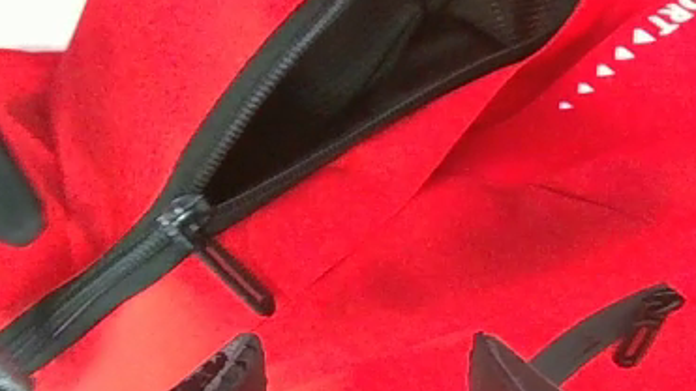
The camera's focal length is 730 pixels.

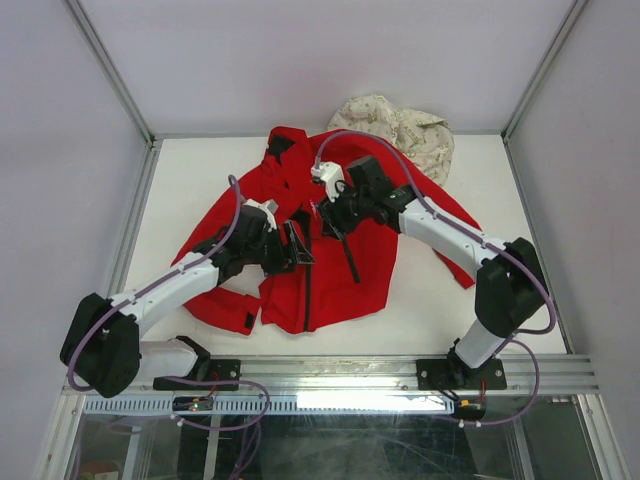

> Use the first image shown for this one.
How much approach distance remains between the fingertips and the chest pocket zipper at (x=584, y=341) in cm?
5.4
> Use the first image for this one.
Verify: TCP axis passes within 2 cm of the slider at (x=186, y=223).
nope
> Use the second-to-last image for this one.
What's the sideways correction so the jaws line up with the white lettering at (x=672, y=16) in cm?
9.5 right
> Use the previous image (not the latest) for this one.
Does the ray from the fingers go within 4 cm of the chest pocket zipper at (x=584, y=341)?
nope
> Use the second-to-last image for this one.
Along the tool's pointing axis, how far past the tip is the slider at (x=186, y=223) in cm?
3.2
